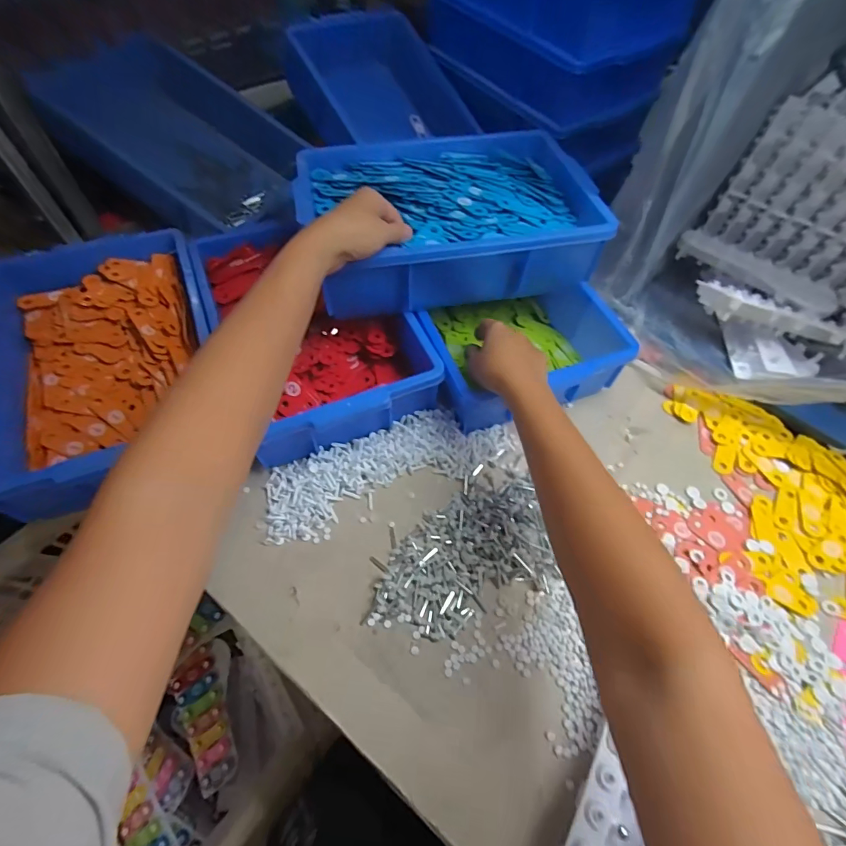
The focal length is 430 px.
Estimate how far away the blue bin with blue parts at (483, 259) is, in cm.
58.6
